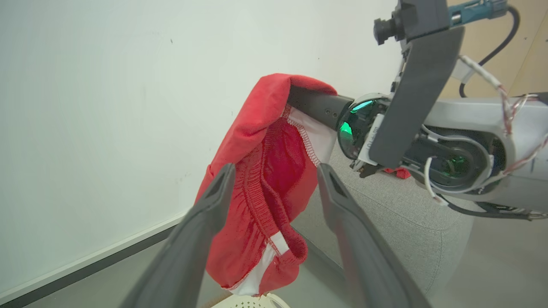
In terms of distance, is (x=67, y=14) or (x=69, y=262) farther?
(x=69, y=262)

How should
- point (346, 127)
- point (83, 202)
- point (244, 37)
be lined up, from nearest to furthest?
point (346, 127)
point (83, 202)
point (244, 37)

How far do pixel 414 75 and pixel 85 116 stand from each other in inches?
23.14

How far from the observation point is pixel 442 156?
0.17 metres

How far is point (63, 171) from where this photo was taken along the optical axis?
1.441ft

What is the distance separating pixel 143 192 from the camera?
57.9 cm

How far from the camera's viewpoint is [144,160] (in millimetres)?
547

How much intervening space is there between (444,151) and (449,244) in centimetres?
33.1

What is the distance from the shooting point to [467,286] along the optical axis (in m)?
0.57

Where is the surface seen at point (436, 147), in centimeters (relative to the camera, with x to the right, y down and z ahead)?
(13.7, -1.2, 17.2)

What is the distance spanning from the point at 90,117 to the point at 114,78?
0.10 metres

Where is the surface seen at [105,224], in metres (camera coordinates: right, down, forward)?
(-0.462, 0.169, 0.543)

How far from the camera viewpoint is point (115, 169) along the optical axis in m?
0.51

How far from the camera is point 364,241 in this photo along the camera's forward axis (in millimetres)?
82

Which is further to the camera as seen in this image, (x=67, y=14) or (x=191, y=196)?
(x=191, y=196)

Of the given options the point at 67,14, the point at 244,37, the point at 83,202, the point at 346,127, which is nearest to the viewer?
the point at 346,127

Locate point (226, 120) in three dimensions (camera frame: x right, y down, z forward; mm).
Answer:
(-157, -135, 664)

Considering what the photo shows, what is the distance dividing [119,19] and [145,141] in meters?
0.27

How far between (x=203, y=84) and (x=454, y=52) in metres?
0.56

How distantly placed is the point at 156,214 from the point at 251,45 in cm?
59.1

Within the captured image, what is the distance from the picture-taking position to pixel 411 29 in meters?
0.15

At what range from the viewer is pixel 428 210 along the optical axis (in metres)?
0.41
